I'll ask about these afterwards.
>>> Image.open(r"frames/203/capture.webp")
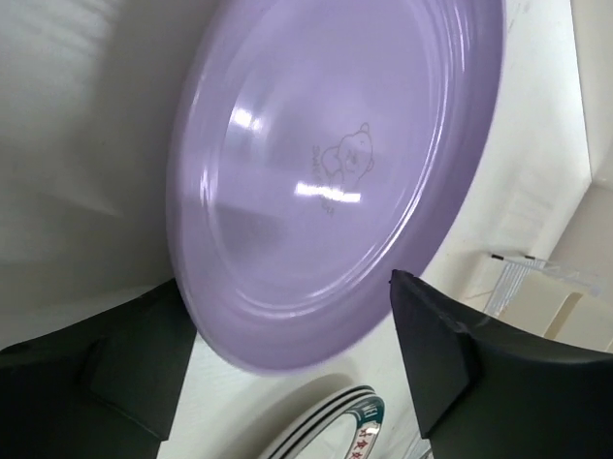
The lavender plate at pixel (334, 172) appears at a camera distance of 17.2 centimetres.
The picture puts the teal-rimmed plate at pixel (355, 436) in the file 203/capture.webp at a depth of 33.1 centimetres.
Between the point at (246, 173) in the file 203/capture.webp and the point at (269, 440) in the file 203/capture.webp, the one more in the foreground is the point at (246, 173) in the file 203/capture.webp.
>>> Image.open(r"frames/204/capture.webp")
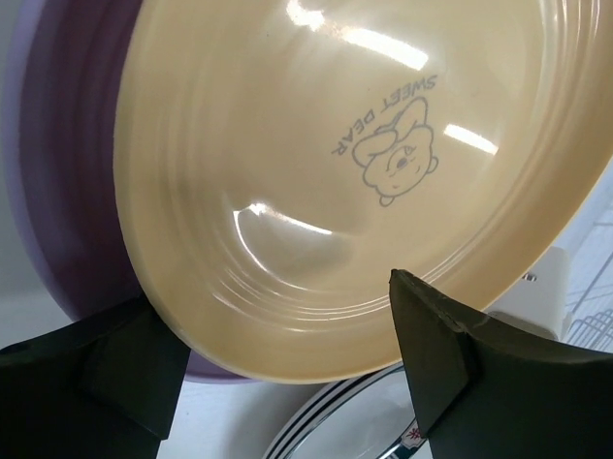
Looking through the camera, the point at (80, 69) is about 8.8 centimetres away.
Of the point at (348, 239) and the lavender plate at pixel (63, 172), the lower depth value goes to the lavender plate at pixel (63, 172).
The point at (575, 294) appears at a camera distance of 43.9 centimetres.
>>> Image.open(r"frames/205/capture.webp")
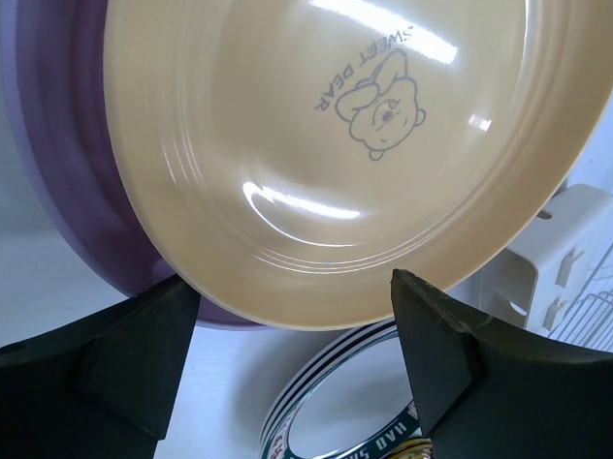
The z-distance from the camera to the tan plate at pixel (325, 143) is 14.9 centimetres.
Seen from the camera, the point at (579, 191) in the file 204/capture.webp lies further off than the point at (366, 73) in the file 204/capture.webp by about 5.4 centimetres.
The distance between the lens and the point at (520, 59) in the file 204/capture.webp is 15.4 centimetres.
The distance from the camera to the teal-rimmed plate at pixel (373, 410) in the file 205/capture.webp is 31.0 centimetres.
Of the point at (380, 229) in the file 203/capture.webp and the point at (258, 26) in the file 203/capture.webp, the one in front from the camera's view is the point at (258, 26) in the file 203/capture.webp.
